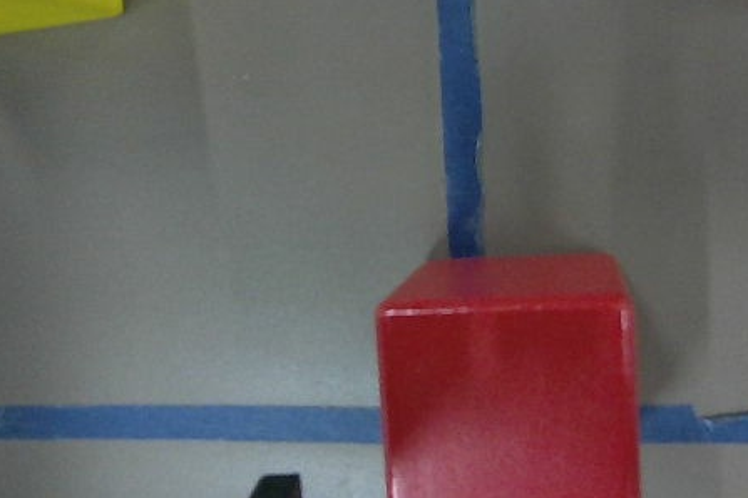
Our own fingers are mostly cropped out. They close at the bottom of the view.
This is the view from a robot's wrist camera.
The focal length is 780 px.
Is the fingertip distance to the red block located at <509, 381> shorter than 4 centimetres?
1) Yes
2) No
1

